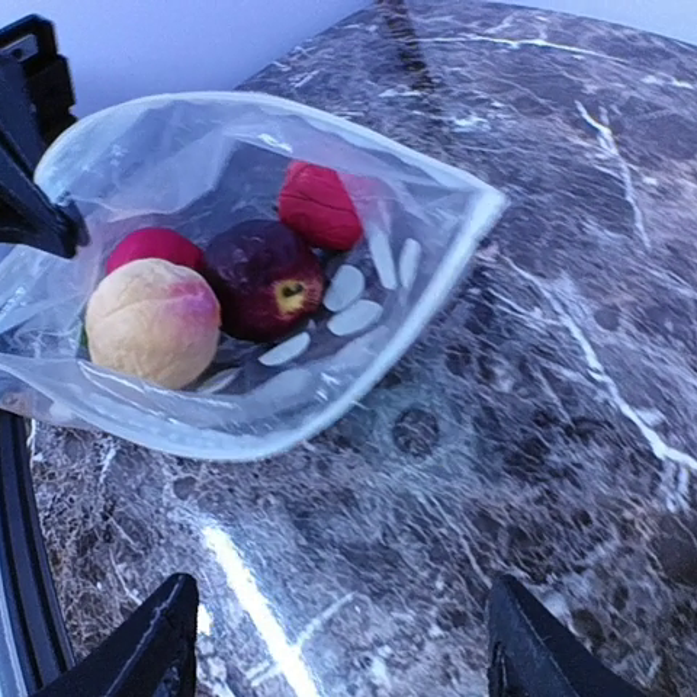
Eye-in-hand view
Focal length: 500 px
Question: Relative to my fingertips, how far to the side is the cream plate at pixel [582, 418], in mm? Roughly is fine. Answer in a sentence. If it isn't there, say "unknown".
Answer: unknown

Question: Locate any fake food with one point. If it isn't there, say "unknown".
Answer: [265, 276]

